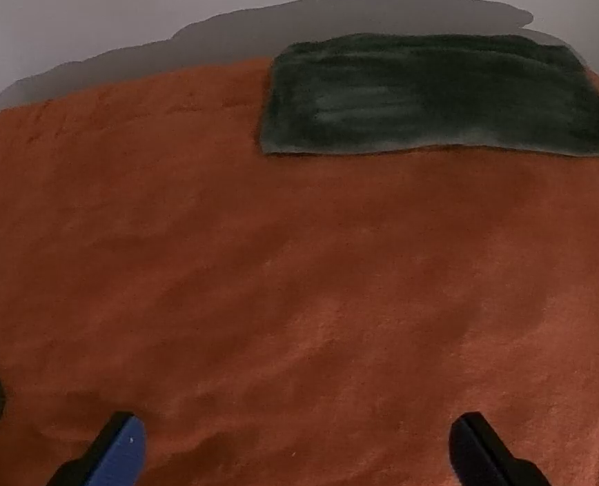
<question>For my depth test, please say which of the surface at <363, 438> and the surface at <307, 252> is the farther object.
a: the surface at <363, 438> b: the surface at <307, 252></question>
<answer>b: the surface at <307, 252></answer>
<question>Is distance camera to the surface at <570, 451> smaller than 70 cm?
a: No b: Yes</question>
<answer>b: Yes</answer>
<question>What depth does the camera see the surface at <397, 406> at?
a: 67.4 cm b: 38.0 cm c: 21.4 cm</question>
<answer>b: 38.0 cm</answer>
